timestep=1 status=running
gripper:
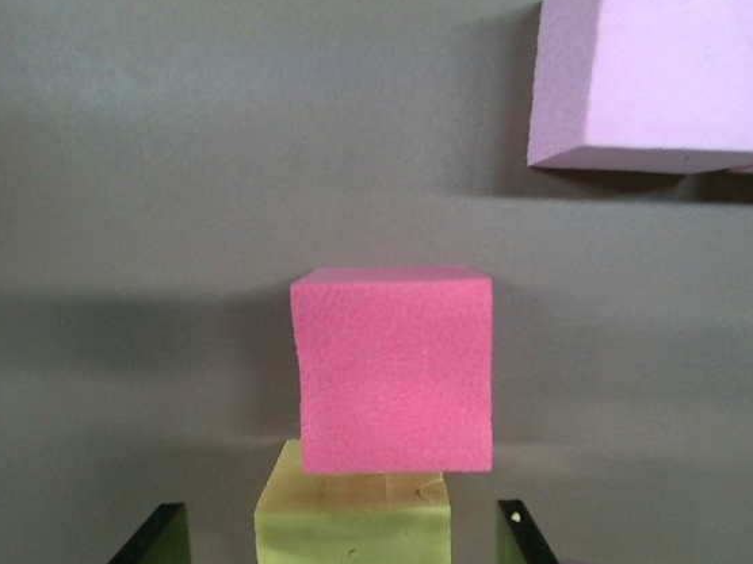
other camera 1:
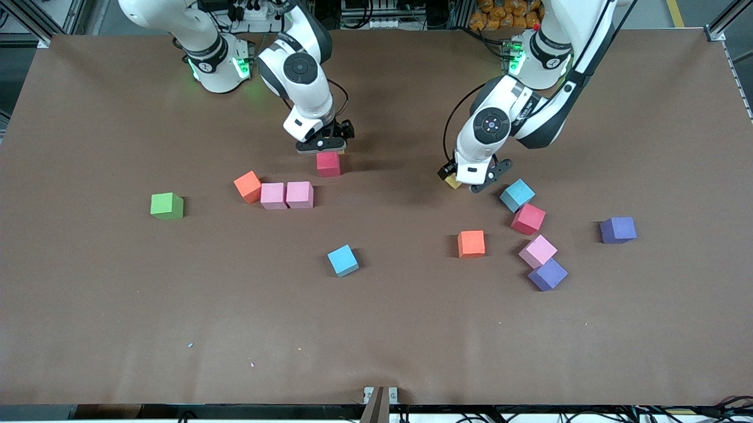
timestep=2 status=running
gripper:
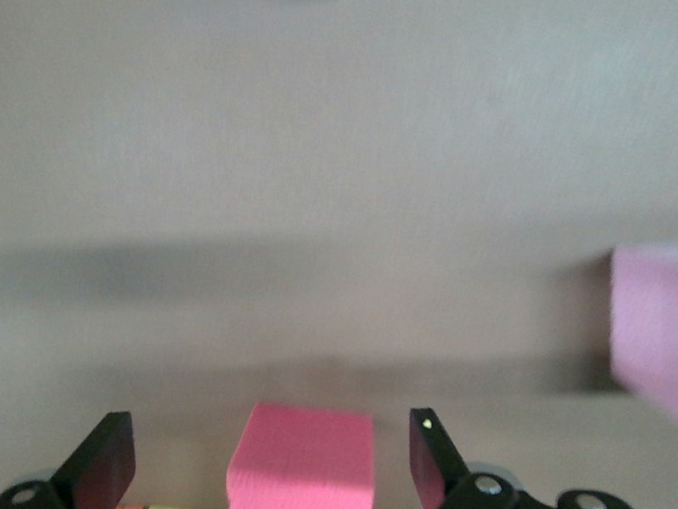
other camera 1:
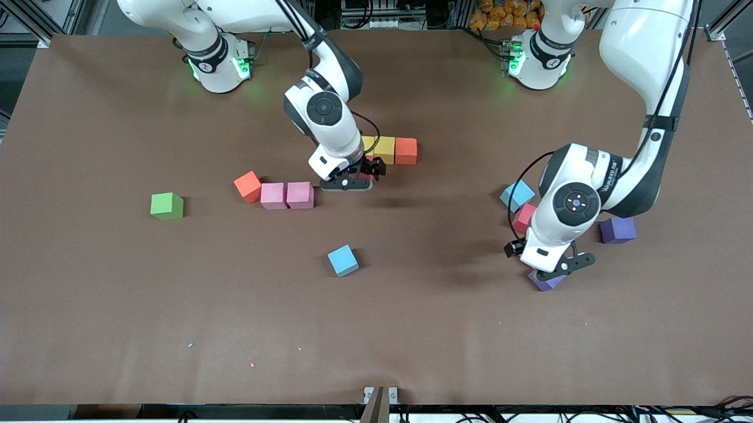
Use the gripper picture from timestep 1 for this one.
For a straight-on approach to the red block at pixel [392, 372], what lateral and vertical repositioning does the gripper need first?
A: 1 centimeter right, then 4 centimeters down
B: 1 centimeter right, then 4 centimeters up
B
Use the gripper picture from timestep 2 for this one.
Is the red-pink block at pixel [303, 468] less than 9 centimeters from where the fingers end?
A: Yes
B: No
A
